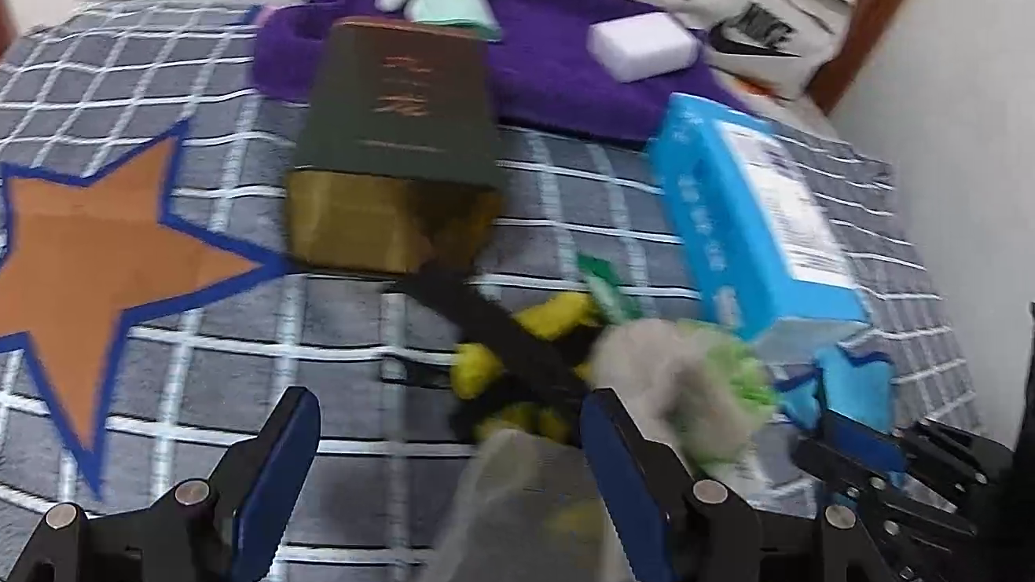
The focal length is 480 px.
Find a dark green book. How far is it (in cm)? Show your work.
Position in the image: (394, 182)
Endpoints: (298, 141), (496, 152)
Apparent size = √((496 - 298)² + (152 - 141)²) = 198 px
Physical size ≈ 7.3 cm
Distance = focal length · physical size / apparent size = 480 · 7.3 / 198 = 17.7 cm
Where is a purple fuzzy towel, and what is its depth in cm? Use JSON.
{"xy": [556, 15], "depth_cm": 40.0}
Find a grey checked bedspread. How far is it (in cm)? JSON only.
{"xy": [372, 511], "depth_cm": 15.2}
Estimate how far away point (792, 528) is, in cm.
6.3
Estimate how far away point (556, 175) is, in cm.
27.1
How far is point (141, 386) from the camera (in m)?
0.15
